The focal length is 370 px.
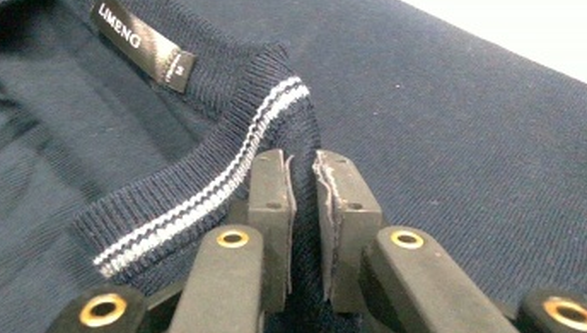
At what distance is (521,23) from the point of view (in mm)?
277

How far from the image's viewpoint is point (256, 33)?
218mm

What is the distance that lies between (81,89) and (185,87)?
2.58 inches

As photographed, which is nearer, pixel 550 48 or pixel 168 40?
pixel 168 40

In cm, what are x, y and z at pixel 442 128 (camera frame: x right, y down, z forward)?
(7.1, -1.8, 18.3)

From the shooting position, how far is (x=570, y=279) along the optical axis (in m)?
0.14

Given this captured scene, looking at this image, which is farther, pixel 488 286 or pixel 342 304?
pixel 488 286

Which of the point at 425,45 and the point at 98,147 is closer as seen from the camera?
the point at 98,147

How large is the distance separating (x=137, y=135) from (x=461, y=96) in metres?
0.16

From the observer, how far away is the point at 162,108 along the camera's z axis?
0.16 m

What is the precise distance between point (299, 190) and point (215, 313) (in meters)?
0.05

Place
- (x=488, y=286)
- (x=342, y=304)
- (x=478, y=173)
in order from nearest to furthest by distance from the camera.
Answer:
1. (x=342, y=304)
2. (x=488, y=286)
3. (x=478, y=173)

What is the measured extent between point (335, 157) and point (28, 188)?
0.394 ft

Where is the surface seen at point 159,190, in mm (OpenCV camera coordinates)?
(-41, 7, 110)

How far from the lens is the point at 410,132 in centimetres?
18.0

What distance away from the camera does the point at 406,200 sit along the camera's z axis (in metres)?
0.16

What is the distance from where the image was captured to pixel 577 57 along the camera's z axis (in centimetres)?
25.5

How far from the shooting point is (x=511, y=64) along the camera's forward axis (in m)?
0.21

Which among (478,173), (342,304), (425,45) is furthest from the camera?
(425,45)

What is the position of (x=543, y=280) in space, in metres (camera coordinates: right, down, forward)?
(0.089, 0.041, 0.137)

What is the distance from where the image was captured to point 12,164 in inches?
5.69

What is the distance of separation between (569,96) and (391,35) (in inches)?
3.72

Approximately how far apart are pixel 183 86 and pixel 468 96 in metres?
0.14
